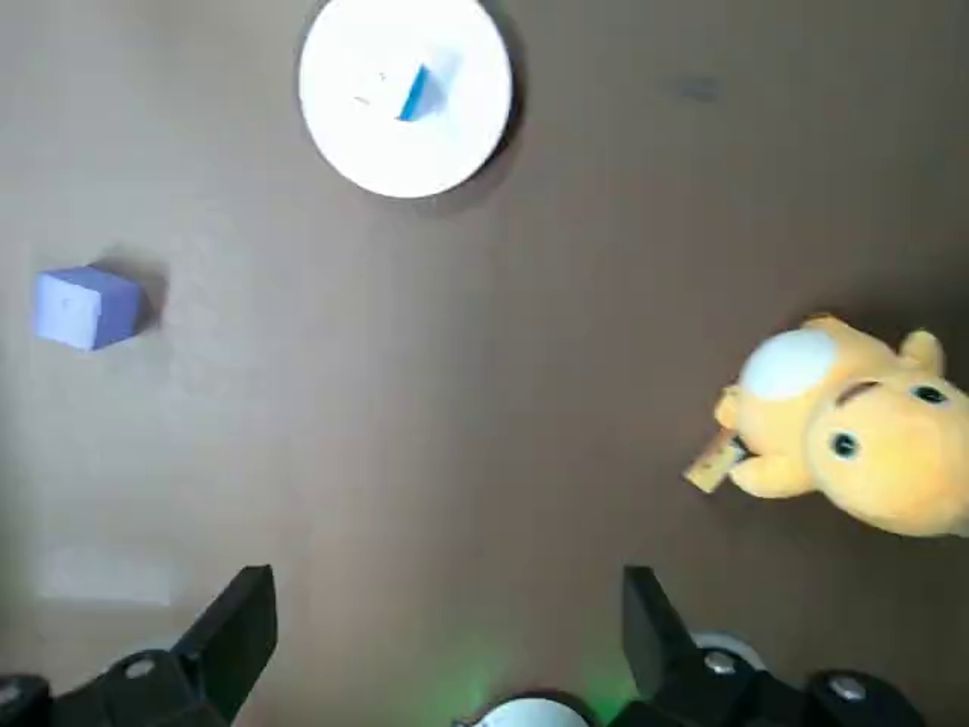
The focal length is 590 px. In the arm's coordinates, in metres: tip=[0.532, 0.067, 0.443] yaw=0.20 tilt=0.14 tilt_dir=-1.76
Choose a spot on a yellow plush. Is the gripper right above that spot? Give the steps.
Yellow plush: at (845, 417)
Where the gripper would land: (503, 314)
Gap right in the picture ~ 0.242 m
Gap up in the picture ~ -0.042 m
Picture right, in the arm's axes = (cos(yaw), sin(yaw)) = (cos(0.20), sin(0.20)) = (0.980, 0.199)
Picture up, in the arm's axes = (-sin(yaw), cos(yaw)) = (-0.199, 0.980)
Move = gap right * picture right + gap up * picture up = 0.242 * (0.980, 0.199) + (-0.042) * (-0.199, 0.980) = (0.246, 0.007) m
Goal = tip + move = (0.532, 0.067) + (0.246, 0.007) = (0.778, 0.074) m
Distance to move = sqrt(0.246**2 + 0.007**2) = 0.246 m
Lined up (within 0.02 m)? 0.246 >= 0.02, so no
